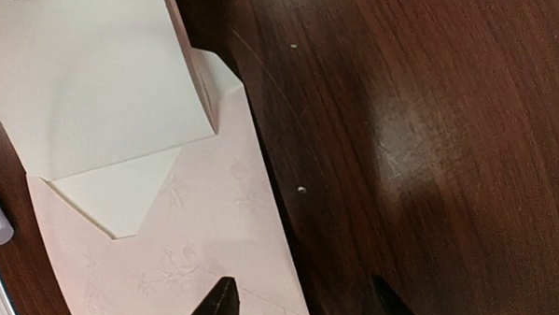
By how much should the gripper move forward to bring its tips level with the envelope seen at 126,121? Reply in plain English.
5.3 cm or so.
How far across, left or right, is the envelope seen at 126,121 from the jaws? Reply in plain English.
About 7.7 cm left, I think.
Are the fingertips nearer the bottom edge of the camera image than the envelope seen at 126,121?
Yes.
